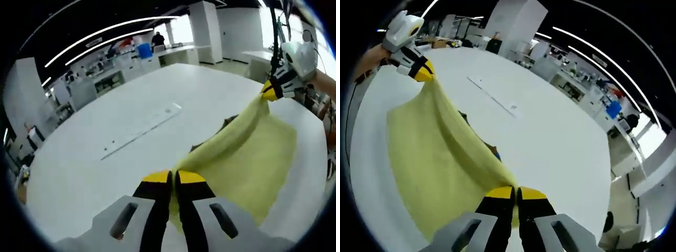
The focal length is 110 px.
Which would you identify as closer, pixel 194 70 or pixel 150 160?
pixel 150 160

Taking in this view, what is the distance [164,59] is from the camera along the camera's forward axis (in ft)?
10.196

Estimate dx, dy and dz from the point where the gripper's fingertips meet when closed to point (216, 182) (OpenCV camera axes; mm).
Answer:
(72, 43, 25)

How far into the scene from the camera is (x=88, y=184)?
0.195 metres

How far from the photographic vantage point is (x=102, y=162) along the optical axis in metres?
0.245

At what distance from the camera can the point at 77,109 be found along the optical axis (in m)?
1.191

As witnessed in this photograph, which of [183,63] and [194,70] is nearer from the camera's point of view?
[194,70]

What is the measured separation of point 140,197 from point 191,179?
0.154ft

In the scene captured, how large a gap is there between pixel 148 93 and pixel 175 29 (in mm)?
5872

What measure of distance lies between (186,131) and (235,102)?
0.214m

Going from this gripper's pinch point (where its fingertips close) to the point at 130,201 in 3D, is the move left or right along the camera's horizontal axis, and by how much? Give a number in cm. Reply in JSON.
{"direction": "left", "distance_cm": 2.5}

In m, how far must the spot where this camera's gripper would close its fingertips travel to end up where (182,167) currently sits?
0.015

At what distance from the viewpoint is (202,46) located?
2.754m

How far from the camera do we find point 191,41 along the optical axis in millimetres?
4034

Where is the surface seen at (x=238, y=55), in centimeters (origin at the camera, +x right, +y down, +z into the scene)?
(261.3, -268.8, 321.9)

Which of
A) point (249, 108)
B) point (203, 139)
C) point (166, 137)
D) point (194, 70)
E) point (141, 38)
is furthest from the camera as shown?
point (141, 38)

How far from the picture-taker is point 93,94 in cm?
123.0

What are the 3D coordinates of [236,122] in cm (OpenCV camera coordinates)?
(11.2, -0.2, 17.0)

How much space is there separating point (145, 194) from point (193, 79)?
1.812 feet

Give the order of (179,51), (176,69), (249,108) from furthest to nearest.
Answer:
(179,51)
(176,69)
(249,108)

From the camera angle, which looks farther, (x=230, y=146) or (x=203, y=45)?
(x=203, y=45)

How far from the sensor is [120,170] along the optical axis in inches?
8.76

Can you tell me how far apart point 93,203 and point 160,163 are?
197 mm

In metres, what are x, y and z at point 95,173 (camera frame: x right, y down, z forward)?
(-0.199, 0.132, 0.219)

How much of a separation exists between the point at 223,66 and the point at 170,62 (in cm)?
178.9

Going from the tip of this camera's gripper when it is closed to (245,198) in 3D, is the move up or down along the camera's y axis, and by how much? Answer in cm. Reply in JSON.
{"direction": "down", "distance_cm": 7.0}

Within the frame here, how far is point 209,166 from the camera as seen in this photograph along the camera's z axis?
14.5 centimetres
